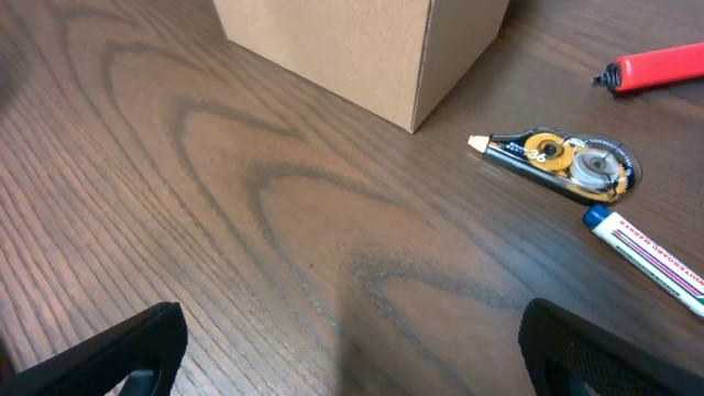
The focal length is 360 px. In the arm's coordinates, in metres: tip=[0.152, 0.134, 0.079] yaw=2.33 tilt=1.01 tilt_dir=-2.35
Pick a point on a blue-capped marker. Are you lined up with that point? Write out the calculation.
Blue-capped marker: pixel (658, 264)
Going straight down, the gripper lands at: (358, 372)
Gap right in the image: about 0.153 m
Gap up in the image: about 0.048 m
Image right, in the arm's axes = (cos(yaw), sin(yaw)) = (cos(2.33), sin(2.33)) = (-0.688, 0.725)
Image up, in the arm's axes = (-sin(yaw), cos(yaw)) = (-0.725, -0.688)
Move = gap right * image right + gap up * image up = 0.153 * (-0.688, 0.725) + 0.048 * (-0.725, -0.688) = (-0.140, 0.078) m
Goal = tip + move = (0.152, 0.134) + (-0.140, 0.078) = (0.012, 0.212) m
Length of the move = sqrt((-0.140)^2 + 0.078^2) = 0.160 m
Lined up (within 0.02 m)? 0.160 >= 0.02, so no
